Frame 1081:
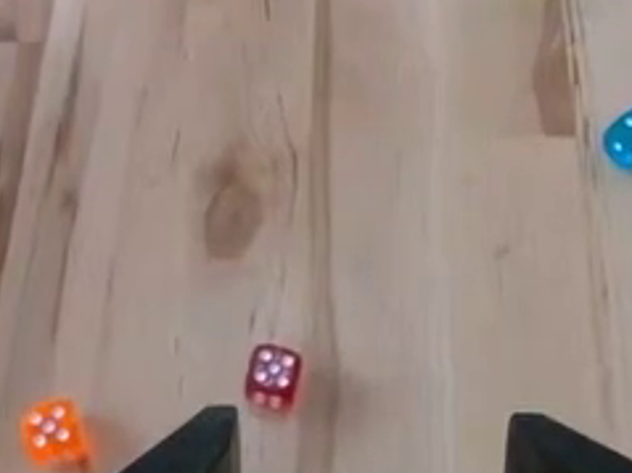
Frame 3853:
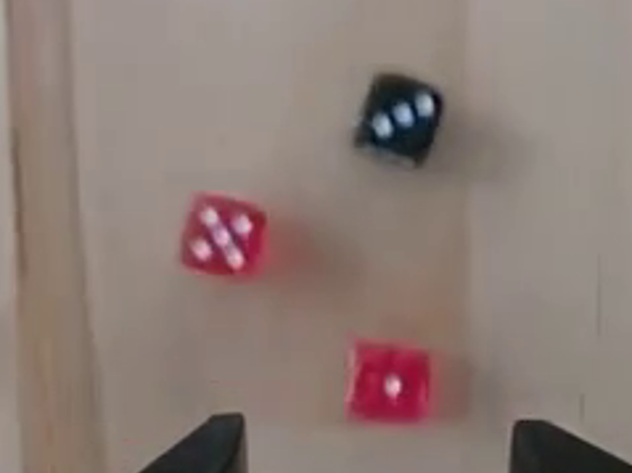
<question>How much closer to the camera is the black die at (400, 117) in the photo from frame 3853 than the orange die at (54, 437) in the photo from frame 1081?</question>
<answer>6.6 centimeters</answer>
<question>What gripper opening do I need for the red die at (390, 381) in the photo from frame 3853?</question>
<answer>1.6 centimeters</answer>
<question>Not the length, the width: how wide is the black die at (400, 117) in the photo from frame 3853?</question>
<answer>1.5 centimeters</answer>
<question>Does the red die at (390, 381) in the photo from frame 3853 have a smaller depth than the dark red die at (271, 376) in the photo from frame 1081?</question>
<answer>yes</answer>
